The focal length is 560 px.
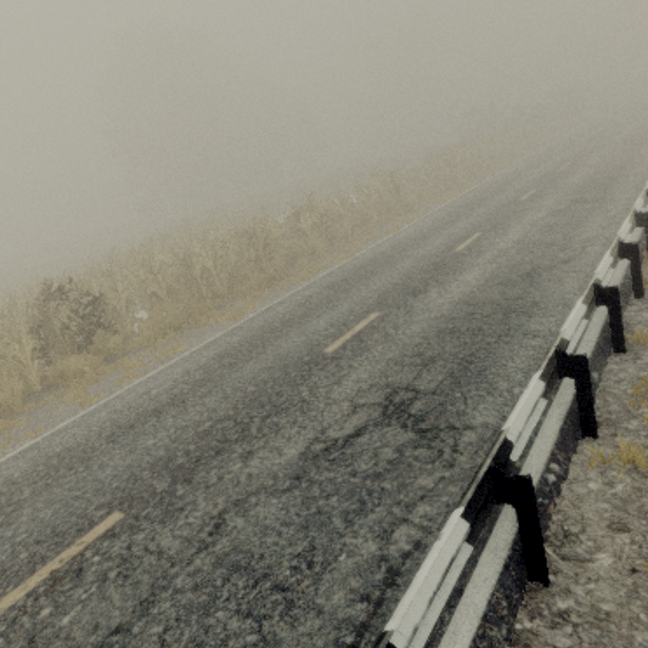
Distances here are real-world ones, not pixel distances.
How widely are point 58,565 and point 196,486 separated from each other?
1.46m

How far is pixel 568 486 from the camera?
5.07 meters

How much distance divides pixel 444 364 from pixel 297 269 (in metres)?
9.84

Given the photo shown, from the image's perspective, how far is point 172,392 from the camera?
9048mm

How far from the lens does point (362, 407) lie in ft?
22.6

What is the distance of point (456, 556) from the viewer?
353 cm

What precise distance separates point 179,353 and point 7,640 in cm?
766

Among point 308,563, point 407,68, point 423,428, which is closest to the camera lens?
point 308,563

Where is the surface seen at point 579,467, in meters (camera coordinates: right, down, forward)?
(2.31, 1.29, 5.30)

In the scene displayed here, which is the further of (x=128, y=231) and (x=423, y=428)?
(x=128, y=231)

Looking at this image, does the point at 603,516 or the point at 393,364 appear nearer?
the point at 603,516

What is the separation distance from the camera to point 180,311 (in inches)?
558

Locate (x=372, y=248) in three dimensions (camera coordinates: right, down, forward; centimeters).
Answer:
(143, -230, 1679)

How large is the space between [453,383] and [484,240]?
768cm

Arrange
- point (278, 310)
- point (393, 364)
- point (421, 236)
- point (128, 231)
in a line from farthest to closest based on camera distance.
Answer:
point (128, 231) > point (421, 236) > point (278, 310) > point (393, 364)

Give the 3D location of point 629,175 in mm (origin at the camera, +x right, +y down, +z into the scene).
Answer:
(9496, -4691, 17773)

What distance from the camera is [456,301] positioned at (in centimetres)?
989

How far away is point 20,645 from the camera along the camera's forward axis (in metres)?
4.38

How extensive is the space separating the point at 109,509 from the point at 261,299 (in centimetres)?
927

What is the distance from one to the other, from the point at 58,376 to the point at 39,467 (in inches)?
183
